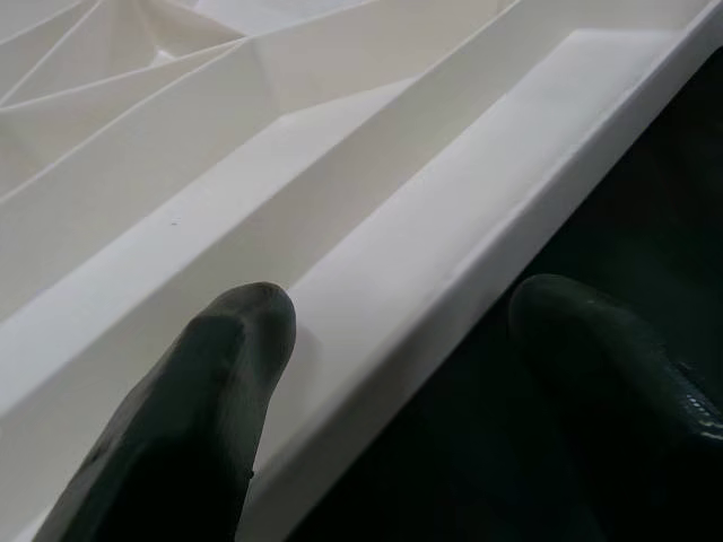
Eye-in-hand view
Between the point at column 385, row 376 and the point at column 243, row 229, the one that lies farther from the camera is the point at column 243, row 229.
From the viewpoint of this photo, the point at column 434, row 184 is 151 mm away.
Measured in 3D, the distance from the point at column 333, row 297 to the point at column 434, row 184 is 53 mm.
